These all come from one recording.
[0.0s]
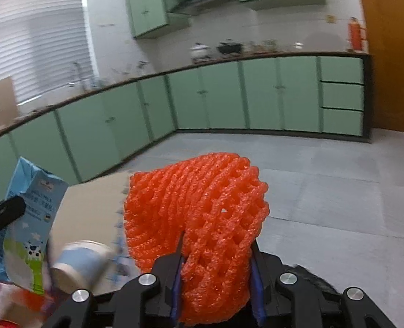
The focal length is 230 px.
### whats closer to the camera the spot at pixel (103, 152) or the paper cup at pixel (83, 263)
That would be the paper cup at pixel (83, 263).

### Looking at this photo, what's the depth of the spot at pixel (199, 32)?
257 cm from the camera.

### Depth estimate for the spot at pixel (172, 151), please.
Maybe 225 cm.

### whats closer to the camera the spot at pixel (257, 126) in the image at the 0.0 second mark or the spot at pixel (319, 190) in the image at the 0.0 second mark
Looks like the spot at pixel (319, 190) in the image at the 0.0 second mark.

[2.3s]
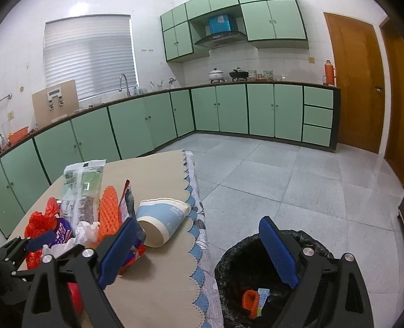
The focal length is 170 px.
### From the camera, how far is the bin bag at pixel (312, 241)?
Around 36 cm.

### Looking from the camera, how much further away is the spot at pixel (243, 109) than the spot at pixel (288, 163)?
Something like 64 cm.

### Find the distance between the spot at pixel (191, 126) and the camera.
265 cm from the camera.

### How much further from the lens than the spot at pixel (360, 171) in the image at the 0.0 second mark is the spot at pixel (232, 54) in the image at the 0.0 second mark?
It's 96 cm farther away.

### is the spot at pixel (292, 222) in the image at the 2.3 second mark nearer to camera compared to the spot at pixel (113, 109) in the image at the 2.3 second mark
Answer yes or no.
Yes

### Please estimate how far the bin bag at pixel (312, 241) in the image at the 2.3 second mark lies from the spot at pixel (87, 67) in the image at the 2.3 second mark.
270 cm or so.

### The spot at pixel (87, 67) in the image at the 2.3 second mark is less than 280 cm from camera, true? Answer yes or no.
Yes

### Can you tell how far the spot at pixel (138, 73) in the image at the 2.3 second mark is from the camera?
About 220 cm from the camera.

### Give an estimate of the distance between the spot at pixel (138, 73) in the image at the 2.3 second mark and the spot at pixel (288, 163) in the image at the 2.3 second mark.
It comes to 247 cm.

